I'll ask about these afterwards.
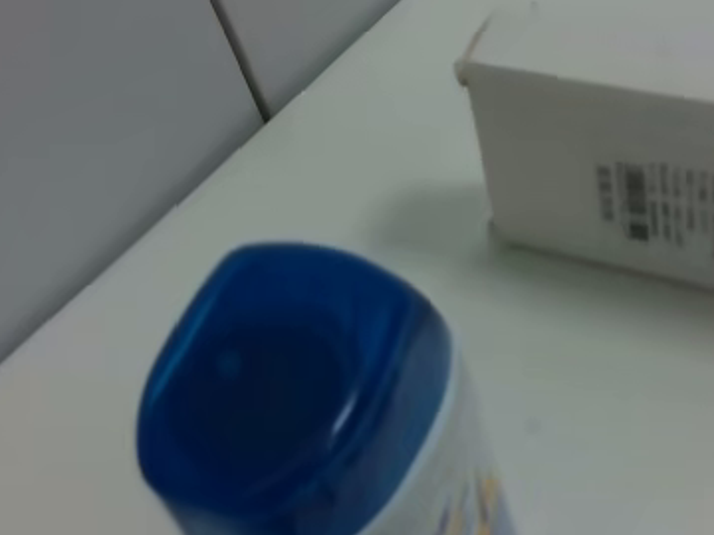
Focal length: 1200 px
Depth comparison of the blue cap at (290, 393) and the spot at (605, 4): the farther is the spot at (605, 4).
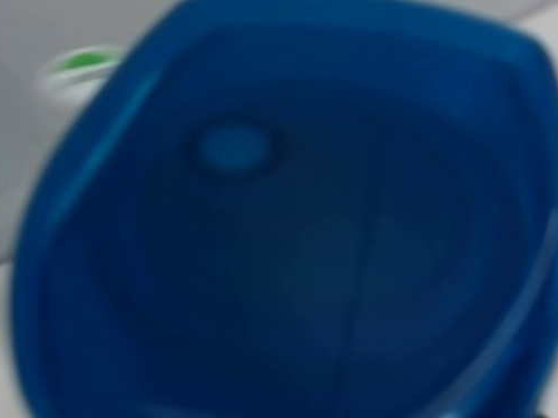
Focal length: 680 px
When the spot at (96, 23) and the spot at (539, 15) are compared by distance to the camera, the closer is the spot at (96, 23).
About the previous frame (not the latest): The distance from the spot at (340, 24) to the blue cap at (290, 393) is 28.4 centimetres.
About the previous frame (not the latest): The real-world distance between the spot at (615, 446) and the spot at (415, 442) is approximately 14.5 centimetres.
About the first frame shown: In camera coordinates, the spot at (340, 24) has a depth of 42.9 centimetres.
